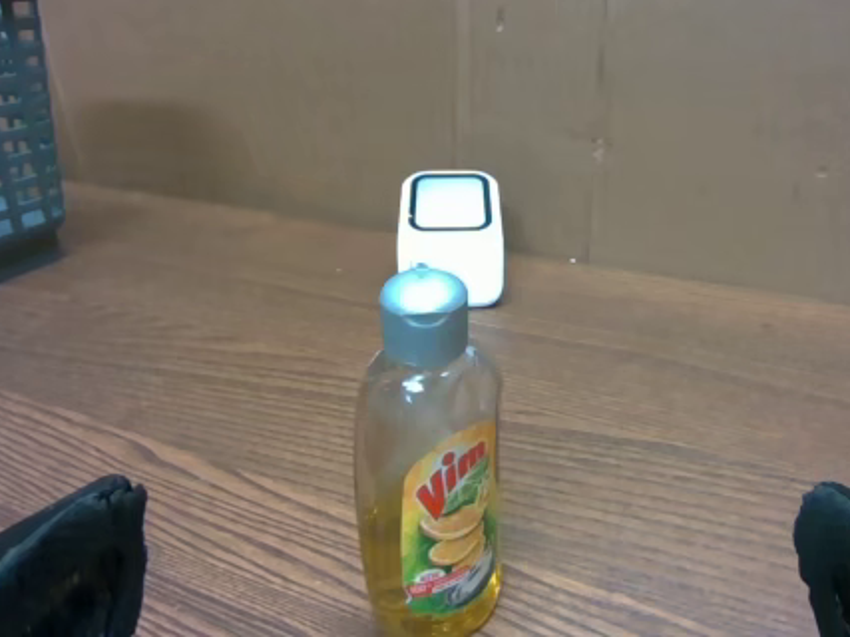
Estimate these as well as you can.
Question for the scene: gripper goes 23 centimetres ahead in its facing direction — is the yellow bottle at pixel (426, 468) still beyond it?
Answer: no
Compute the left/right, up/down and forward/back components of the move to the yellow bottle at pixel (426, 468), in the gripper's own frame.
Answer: 2.3 centimetres to the left / 8.9 centimetres down / 11.0 centimetres forward
